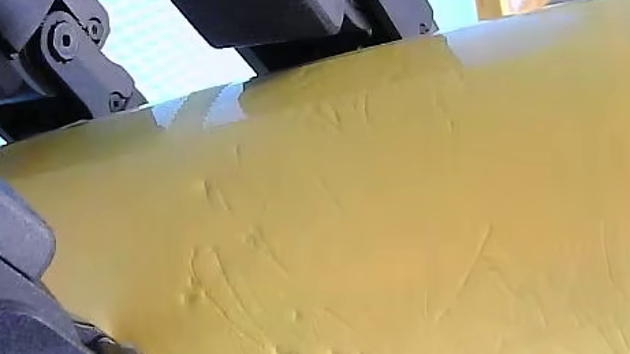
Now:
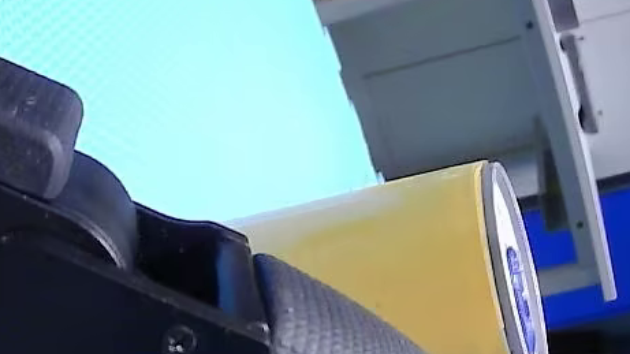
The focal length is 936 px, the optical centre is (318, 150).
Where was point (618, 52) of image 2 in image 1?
out of view
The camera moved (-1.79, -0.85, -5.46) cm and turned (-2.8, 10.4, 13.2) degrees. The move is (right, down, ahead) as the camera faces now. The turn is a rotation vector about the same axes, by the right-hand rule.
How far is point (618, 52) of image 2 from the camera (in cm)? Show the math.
In image 1: out of view, so can't triangulate
Depth ≈ 238.4 cm
